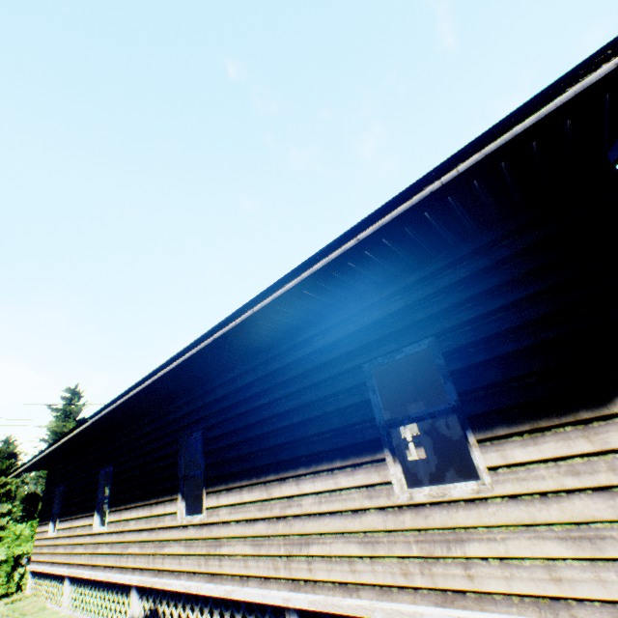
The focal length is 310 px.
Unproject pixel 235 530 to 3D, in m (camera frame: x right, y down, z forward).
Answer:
(-1.21, 3.63, 5.06)

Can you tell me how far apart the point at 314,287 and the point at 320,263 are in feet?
2.04

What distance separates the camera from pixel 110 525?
826 cm

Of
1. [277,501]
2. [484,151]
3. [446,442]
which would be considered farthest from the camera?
[446,442]

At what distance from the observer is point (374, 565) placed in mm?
3461

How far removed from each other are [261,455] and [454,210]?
4.51 m

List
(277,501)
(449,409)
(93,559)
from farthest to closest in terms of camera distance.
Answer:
(93,559) → (277,501) → (449,409)

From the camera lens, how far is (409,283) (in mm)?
3969

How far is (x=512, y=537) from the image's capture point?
2.73 metres

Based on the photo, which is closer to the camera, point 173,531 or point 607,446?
point 607,446

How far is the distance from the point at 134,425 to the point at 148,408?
58.8 inches

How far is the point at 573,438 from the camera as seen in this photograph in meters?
2.61

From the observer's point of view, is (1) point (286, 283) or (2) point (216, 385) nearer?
(1) point (286, 283)

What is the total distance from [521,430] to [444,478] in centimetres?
1125

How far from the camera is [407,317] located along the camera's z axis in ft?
12.7

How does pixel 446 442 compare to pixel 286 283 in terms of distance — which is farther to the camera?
pixel 446 442

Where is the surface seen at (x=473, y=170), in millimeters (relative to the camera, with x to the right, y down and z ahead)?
(1351, -1137, 2535)

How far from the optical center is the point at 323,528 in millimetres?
3994

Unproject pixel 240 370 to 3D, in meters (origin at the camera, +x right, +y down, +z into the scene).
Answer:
(-1.31, 1.18, 5.96)

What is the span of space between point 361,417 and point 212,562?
12.8 feet

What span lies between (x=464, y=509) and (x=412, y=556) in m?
0.80

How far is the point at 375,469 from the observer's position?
146 inches

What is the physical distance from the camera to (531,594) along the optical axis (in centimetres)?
256
